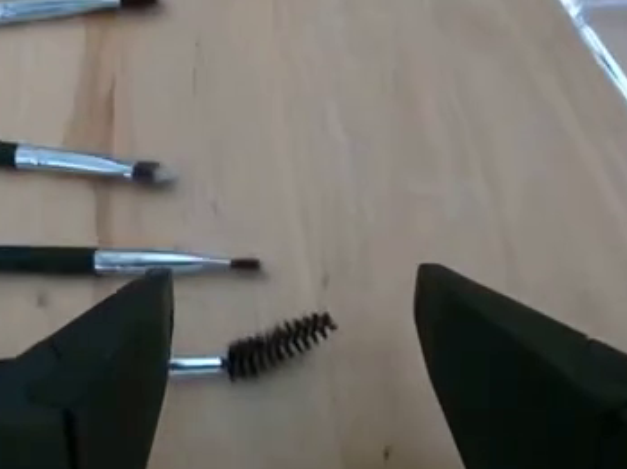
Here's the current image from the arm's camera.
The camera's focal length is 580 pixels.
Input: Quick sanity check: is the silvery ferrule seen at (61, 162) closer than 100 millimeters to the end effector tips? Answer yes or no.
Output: Yes.
